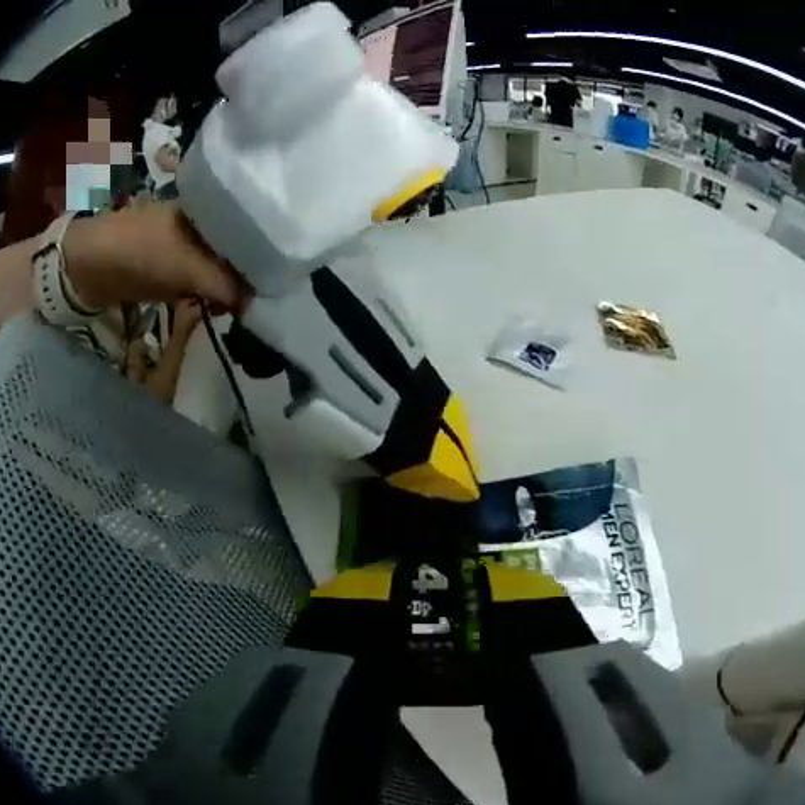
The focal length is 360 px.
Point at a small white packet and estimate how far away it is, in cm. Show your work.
Location: (526, 346)
Opposite edges: (496, 337), (573, 364)
Span in pixels = sqrt((573 - 496)^2 + (364 - 337)^2) = 82 px
Real span: about 6.0 cm
Distance = focal length * real span / span in pixels = 360 * 6.0 / 82 = 26.3 cm
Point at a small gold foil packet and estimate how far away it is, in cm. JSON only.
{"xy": [632, 329], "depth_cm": 26.5}
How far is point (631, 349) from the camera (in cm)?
24.8
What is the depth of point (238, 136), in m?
0.06
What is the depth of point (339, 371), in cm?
11.1
